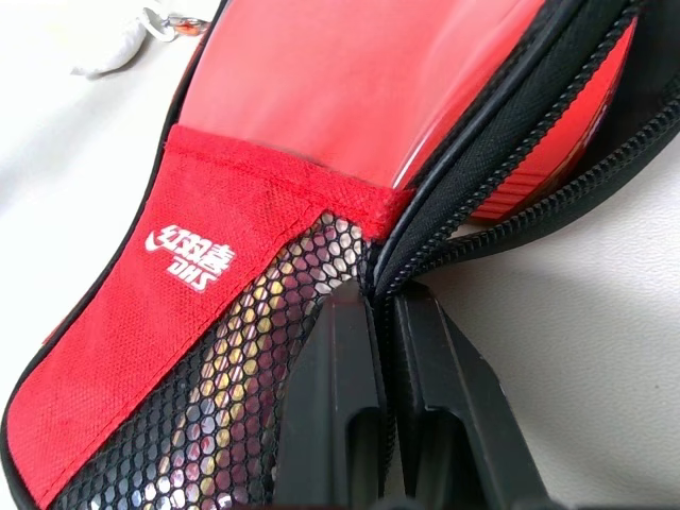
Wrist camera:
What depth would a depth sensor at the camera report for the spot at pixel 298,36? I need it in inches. 5.2 inches
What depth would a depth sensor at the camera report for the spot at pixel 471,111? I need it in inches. 3.0 inches
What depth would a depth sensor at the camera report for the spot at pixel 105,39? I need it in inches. 10.4 inches
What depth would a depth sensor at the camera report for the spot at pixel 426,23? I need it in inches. 3.8 inches
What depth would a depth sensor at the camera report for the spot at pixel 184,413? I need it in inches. 3.9 inches
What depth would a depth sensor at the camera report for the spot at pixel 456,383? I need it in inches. 2.5 inches
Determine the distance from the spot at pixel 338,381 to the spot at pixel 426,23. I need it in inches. 3.3 inches
